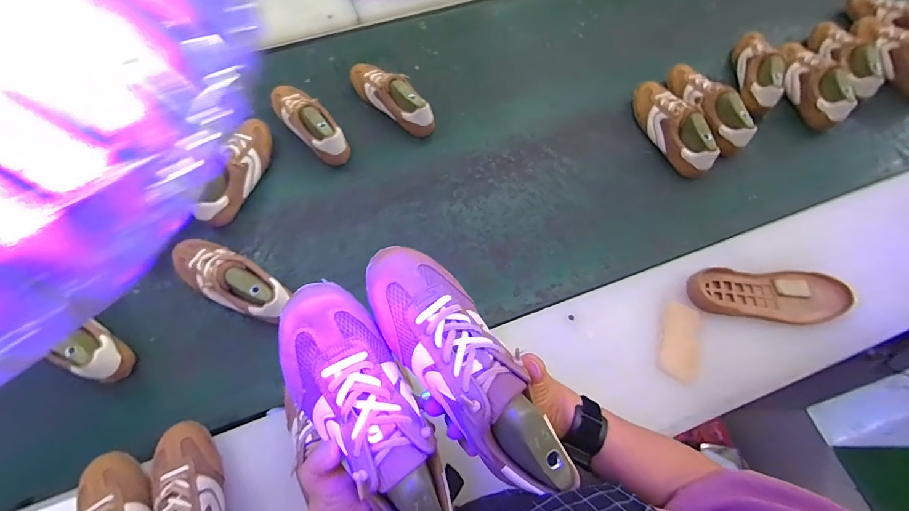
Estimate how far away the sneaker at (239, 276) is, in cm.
69.5
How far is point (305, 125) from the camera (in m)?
0.81
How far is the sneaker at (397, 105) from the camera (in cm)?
89.5
